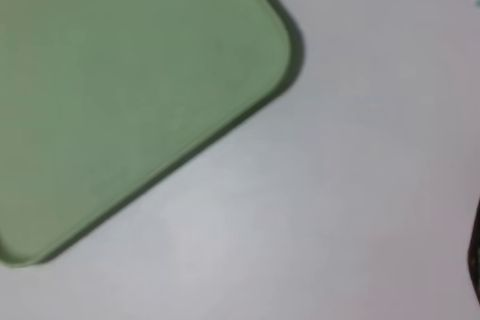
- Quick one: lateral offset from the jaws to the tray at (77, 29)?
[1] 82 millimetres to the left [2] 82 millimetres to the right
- [1]
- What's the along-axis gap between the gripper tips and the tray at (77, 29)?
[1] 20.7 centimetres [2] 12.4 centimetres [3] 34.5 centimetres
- [3]
